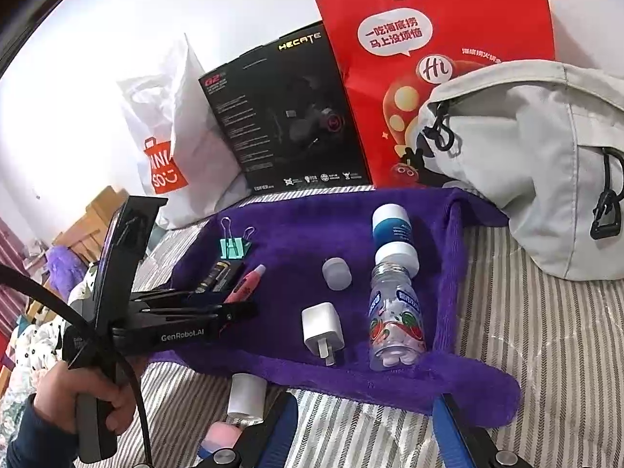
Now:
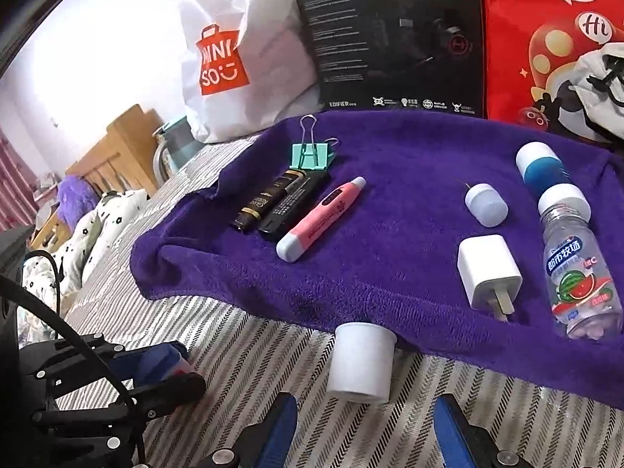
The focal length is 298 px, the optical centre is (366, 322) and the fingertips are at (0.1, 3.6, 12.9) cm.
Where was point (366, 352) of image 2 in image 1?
[245, 391]
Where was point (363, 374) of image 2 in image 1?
[244, 403]
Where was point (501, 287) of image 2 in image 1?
[322, 339]
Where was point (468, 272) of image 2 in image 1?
[304, 332]
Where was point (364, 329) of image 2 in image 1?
[245, 377]
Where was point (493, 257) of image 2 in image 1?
[318, 320]
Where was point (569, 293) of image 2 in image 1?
[371, 335]
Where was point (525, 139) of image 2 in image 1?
[379, 203]
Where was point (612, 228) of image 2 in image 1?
[445, 265]
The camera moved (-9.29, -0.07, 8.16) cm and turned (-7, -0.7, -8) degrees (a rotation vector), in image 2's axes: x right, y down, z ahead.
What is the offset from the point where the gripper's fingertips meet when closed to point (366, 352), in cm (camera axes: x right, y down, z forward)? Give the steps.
In image 1: (245, 391)
Lens distortion: too large to triangulate
Depth by eye: about 12.7 cm
Right of the camera = (x - centre x) * depth / focal length = (366 - 366) * 12.7 / 298 = 0.0 cm
Down from the camera = (y - centre y) * depth / focal length = (352 - 322) * 12.7 / 298 = 1.3 cm
Offset = (right, down, depth) - fingertips = (0.0, 1.3, 12.7) - (0.1, 3.6, 12.9) = (-0.1, -2.3, -0.2) cm
Between the fingers? no
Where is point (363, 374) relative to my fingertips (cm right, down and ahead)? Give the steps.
In image 1: (244, 403)
Lens distortion: too large to triangulate
Depth by eye: about 12.3 cm
Right of the camera = (x - centre x) * depth / focal length = (363 - 366) * 12.3 / 298 = -0.1 cm
Down from the camera = (y - centre y) * depth / focal length = (374 - 322) * 12.3 / 298 = 2.1 cm
Offset = (right, down, depth) - fingertips = (-0.1, 2.1, 12.3) - (0.1, 3.6, 12.9) = (-0.2, -1.5, -0.6) cm
Between the fingers? maybe
